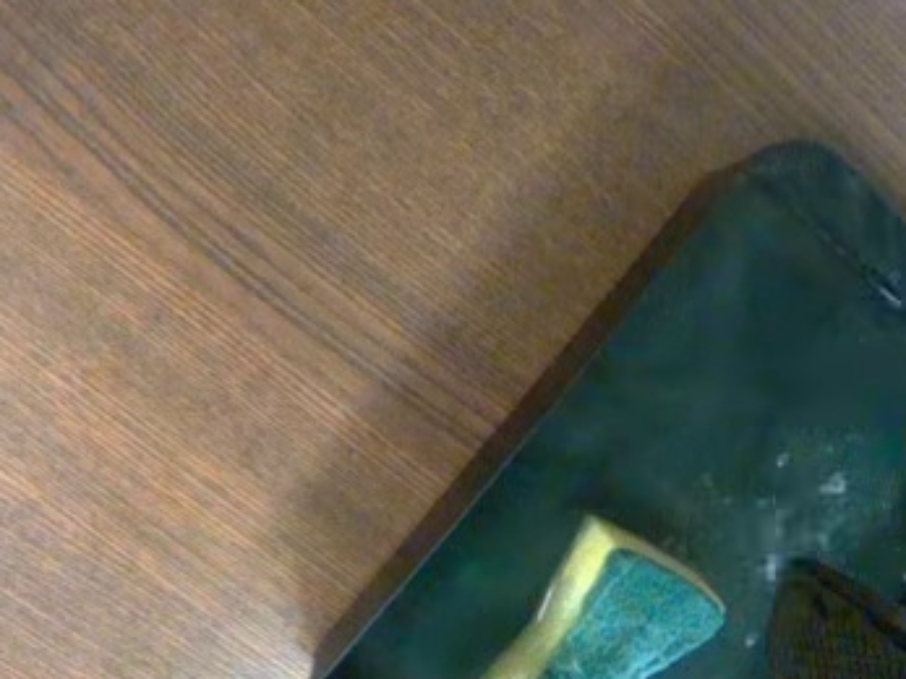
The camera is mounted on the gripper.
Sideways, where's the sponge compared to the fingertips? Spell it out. nine centimetres to the right
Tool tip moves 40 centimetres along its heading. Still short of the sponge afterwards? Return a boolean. false
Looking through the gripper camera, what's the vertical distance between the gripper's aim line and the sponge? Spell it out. fifteen centimetres down
